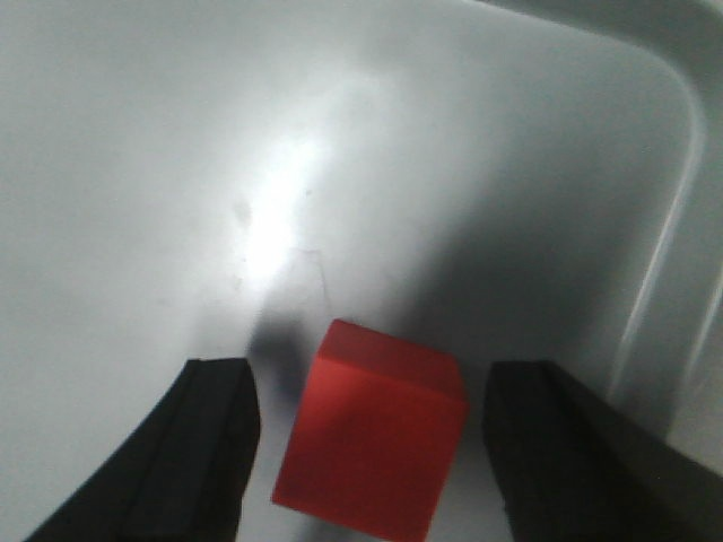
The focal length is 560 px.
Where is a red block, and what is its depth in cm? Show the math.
Pixel: (382, 411)
Opposite edges: (300, 409), (452, 458)
Apparent size = √((452 − 300)² + (458 − 409)²) = 160 px
Actual size ≈ 3.4 cm
Distance = focal length × actual size ÷ apparent size = 560 × 3.4 ÷ 160 = 11.9 cm
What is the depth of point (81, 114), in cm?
16.1
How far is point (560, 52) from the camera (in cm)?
14.5
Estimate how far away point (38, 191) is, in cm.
16.6
